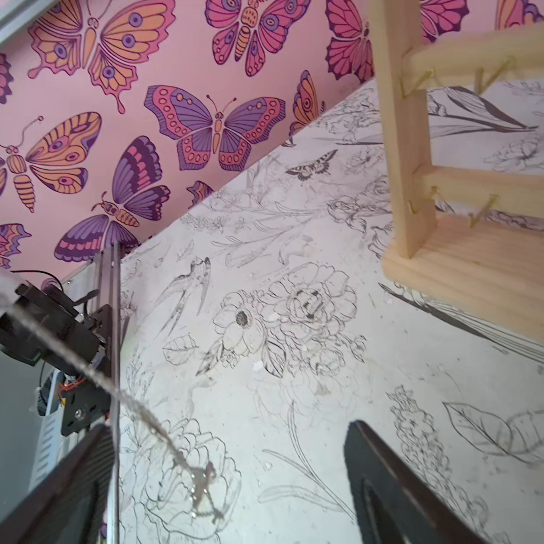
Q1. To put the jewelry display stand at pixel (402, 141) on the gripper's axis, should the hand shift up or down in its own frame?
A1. Up.

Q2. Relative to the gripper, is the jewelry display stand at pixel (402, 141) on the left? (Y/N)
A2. N.

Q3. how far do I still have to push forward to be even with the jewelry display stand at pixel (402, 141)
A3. 190 mm.

